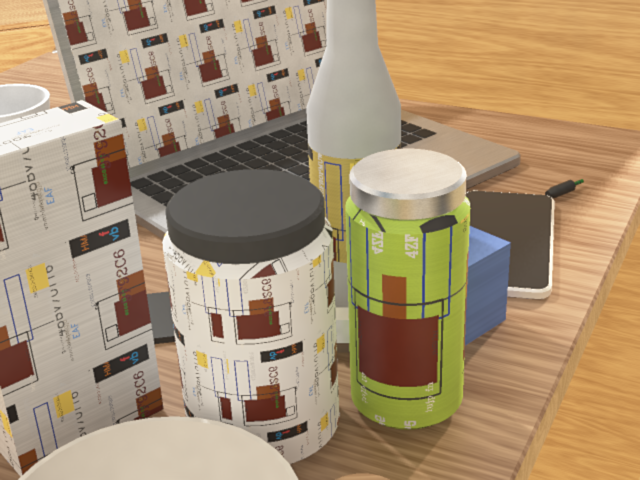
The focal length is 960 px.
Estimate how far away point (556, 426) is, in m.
1.267
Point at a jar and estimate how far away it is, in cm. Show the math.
Location: (255, 306)
Edges: (245, 170), (255, 434)
Apparent span = sqrt((255 - 245)^2 + (434 - 170)^2) = 264 px
Actual span: about 13.9 cm
Depth = focal length * actual span / apparent span = 960 * 13.9 / 264 = 50.5 cm
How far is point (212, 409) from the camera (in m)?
0.501
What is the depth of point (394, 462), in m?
0.521
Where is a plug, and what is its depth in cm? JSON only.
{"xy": [563, 188], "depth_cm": 79.0}
